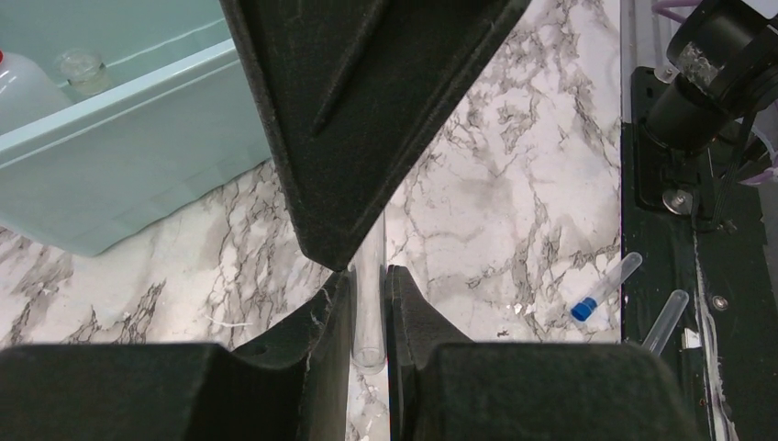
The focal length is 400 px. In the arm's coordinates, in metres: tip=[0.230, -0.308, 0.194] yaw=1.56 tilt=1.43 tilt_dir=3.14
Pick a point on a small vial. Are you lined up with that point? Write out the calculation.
Small vial: at (608, 284)
Spot straight below the gripper: (373, 275)
Error right in the picture: about 0.191 m
Error up in the picture: about 0.073 m, after correcting for the viewing angle (in raw pixels, the point is below the landing spot)
Picture right, in the arm's axes = (cos(yaw), sin(yaw)) = (cos(1.56), sin(1.56)) = (0.011, 1.000)
Picture up, in the arm's axes = (-sin(yaw), cos(yaw)) = (-1.000, 0.011)
Move = error right * picture right + error up * picture up = 0.191 * (0.011, 1.000) + 0.073 * (-1.000, 0.011) = (-0.071, 0.192) m
New position = tip + move = (0.230, -0.308) + (-0.071, 0.192) = (0.159, -0.116) m
Distance to move = sqrt((-0.071)^2 + 0.192^2) = 0.205 m
Lined up (within 0.02 m)? 0.205 >= 0.02, so no
